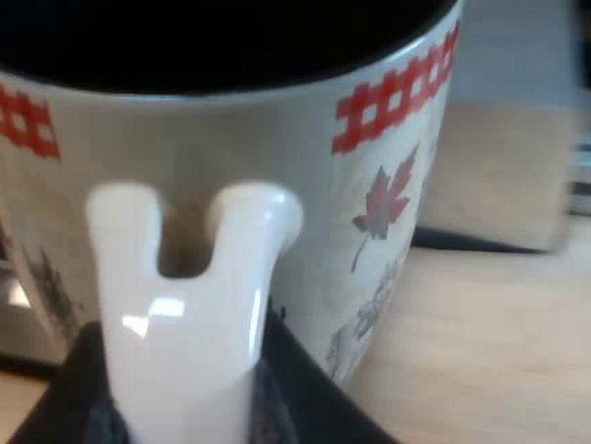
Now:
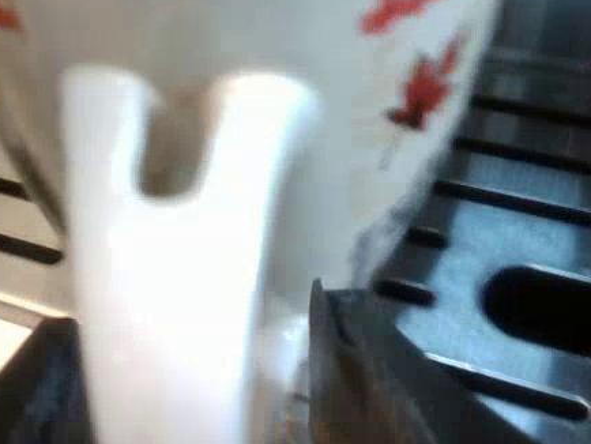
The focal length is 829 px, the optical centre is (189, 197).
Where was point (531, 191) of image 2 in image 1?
hidden
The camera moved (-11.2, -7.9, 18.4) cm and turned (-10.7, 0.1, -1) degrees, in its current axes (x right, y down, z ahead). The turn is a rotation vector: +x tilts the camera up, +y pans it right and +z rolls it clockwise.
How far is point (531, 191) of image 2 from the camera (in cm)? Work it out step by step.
In image 1: hidden, so can't triangulate
Depth by eye ≈ 19.3 cm
